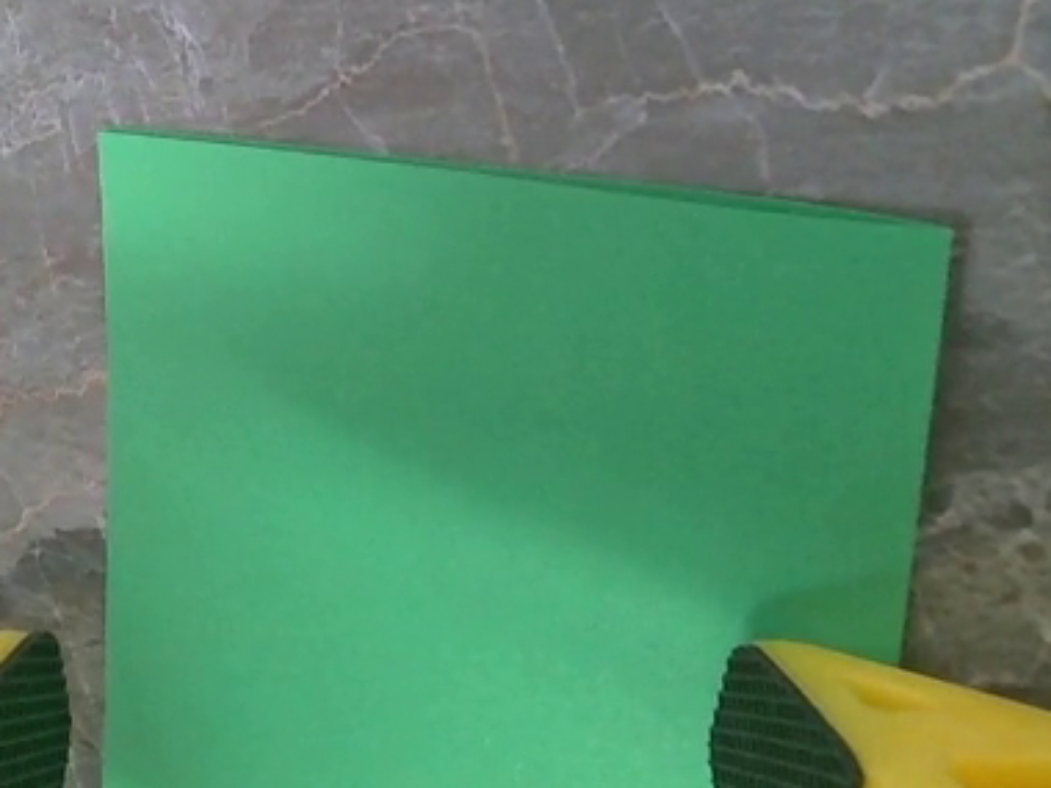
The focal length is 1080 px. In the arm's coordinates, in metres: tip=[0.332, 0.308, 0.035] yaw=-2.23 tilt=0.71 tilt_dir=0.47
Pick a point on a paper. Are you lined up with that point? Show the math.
Paper: pixel (521, 507)
Going straight down, the gripper lands at: (500, 611)
Offset right in the picture ≈ 0.002 m
Offset up in the picture ≈ 0.012 m
Picture right, in the arm's axes = (cos(yaw), sin(yaw)) = (cos(-2.23), sin(-2.23)) = (-0.612, -0.790)
Picture up, in the arm's axes = (-sin(yaw), cos(yaw)) = (0.790, -0.612)
Move = offset right * picture right + offset up * picture up = 0.002 * (-0.612, -0.790) + 0.012 * (0.790, -0.612) = (0.008, -0.009) m
New position = tip + move = (0.332, 0.308) + (0.008, -0.009) = (0.340, 0.299) m
Length of the move = sqrt(0.008^2 + (-0.009)^2) = 0.012 m
Lined up (within 0.02 m)? 0.012 < 0.02, so yes
